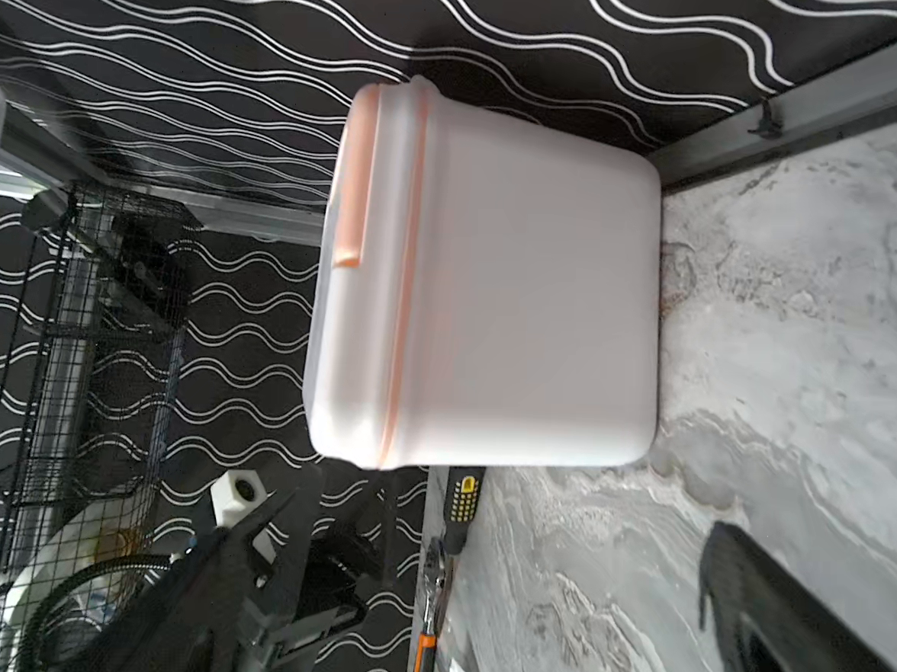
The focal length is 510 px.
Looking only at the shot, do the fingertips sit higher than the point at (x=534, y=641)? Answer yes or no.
yes
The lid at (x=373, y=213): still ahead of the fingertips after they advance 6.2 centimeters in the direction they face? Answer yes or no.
yes
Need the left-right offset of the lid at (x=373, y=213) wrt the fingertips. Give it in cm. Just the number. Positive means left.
+4.3
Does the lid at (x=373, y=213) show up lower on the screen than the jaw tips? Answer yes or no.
no
